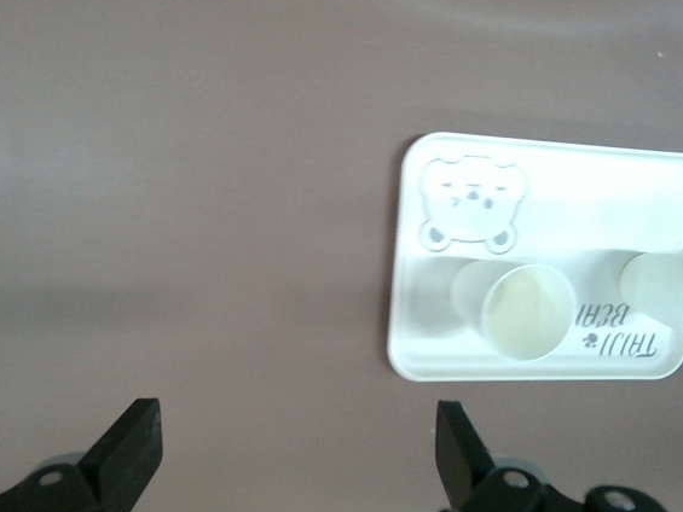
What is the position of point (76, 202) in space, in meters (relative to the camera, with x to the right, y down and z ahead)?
(-0.211, -0.043, 0.364)

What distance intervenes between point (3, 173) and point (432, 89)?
0.353 metres

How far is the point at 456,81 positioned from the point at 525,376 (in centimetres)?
28.1

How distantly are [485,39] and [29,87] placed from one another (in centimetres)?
37.2

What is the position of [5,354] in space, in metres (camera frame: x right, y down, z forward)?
(-0.273, 0.080, 0.370)

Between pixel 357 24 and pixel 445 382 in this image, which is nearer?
pixel 357 24

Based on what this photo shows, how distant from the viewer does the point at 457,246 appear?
0.423 metres

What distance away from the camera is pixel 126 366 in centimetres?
38.9

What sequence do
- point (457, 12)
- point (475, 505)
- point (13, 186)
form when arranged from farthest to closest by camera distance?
point (457, 12) > point (13, 186) > point (475, 505)

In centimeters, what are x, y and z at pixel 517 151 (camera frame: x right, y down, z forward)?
(15.7, -9.3, 42.0)

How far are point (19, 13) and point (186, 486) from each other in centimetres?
40.6

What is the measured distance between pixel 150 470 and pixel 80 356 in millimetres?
287

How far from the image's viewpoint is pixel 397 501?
17.77 inches

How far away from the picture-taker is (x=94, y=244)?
1.217 ft

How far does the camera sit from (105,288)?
14.85 inches

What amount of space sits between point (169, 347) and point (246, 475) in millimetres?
137

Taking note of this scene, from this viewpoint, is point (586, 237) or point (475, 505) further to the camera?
point (586, 237)

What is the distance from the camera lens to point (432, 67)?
0.399 meters

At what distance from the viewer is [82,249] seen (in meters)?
0.370

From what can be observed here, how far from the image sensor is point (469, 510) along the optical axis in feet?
0.302

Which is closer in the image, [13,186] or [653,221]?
[13,186]

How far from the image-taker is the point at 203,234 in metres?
0.385

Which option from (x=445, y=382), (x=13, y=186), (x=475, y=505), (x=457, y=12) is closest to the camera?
(x=475, y=505)
